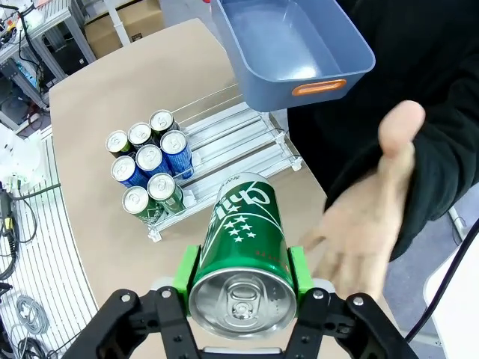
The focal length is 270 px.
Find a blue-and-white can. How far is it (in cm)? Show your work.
Pixel: (175, 147)
Endpoints: (166, 158), (190, 150)
Span in pixels = sqrt((190 - 166)^2 + (158 - 150)^2) = 25 px
Actual span: about 5.0 cm
Distance from the camera = focal length * actual span / span in pixels = 270 * 5.0 / 25 = 54.0 cm
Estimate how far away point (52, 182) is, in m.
0.766
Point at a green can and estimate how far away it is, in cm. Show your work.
Pixel: (163, 190)
Endpoints: (159, 201), (176, 184)
Span in pixels = sqrt((176 - 159)^2 + (201 - 184)^2) = 24 px
Actual span: about 4.3 cm
Distance from the camera = focal length * actual span / span in pixels = 270 * 4.3 / 24 = 48.4 cm
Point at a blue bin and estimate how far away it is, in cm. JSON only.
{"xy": [298, 52], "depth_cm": 43.9}
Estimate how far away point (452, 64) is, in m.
0.301
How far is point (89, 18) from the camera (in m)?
1.595
